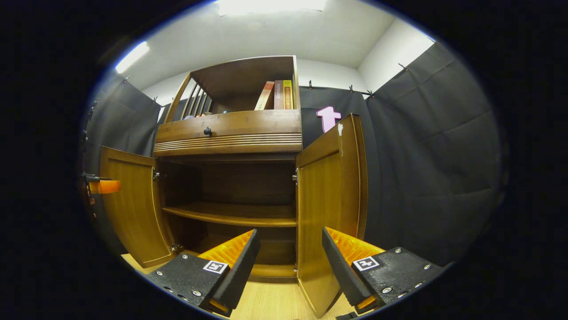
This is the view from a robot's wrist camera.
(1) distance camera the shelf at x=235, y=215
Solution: About 49.5 centimetres.
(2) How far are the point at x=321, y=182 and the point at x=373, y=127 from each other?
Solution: About 119.4 centimetres.
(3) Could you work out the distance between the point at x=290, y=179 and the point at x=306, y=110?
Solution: About 66.6 centimetres.
